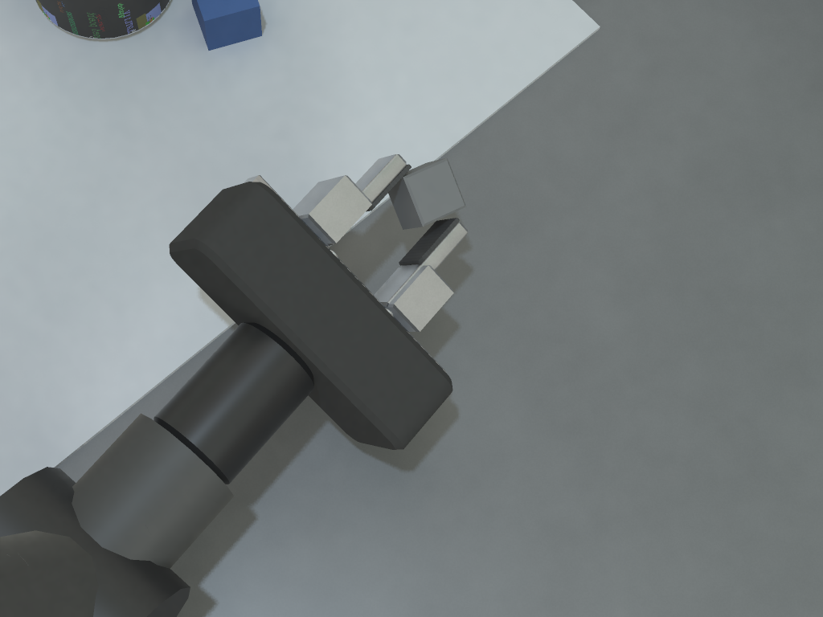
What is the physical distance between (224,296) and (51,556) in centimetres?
13.1

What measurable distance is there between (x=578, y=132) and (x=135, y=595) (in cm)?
33.5

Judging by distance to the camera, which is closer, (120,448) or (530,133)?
(120,448)

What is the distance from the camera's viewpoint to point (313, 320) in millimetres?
539

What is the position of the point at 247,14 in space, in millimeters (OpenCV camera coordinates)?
(-82, -147, 676)

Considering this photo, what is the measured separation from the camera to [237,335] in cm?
54.9

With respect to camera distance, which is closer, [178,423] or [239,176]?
[178,423]

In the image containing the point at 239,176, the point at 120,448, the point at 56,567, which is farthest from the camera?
the point at 239,176

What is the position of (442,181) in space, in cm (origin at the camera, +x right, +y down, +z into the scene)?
(1.3, -5.5, 58.1)

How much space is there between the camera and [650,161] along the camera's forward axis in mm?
693

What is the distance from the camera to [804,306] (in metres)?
0.672

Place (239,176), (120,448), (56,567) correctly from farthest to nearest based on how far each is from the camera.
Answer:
(239,176) → (120,448) → (56,567)

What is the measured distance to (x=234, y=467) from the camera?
0.538m

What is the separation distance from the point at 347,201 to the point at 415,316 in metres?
0.056

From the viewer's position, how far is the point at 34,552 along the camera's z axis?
0.470 metres

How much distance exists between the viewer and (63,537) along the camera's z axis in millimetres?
501

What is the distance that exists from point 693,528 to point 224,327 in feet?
0.787

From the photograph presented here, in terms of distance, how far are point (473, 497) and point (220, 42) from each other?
264mm

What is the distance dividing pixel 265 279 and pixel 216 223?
0.029 meters

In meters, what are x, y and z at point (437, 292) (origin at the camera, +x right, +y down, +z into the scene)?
(0.011, -0.007, 0.575)

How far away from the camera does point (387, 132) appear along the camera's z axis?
0.686m

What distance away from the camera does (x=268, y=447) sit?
631mm
